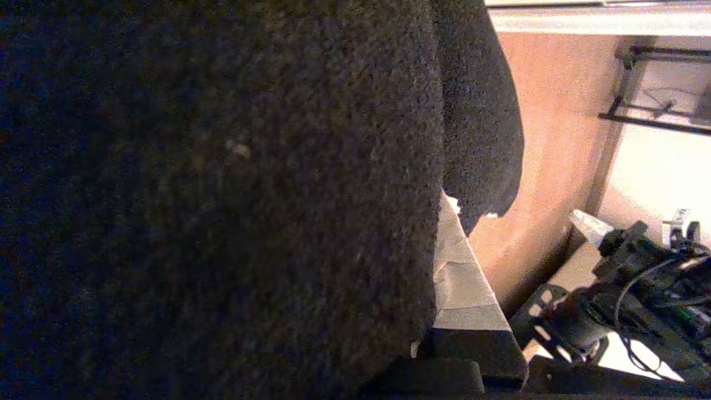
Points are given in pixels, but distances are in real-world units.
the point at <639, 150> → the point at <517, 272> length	4 ft
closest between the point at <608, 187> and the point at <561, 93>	the point at <561, 93>
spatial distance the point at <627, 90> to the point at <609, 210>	2 ft
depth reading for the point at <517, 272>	5 ft
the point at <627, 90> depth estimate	6 ft
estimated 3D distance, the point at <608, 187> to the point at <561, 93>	3 ft
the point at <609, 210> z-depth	7 ft
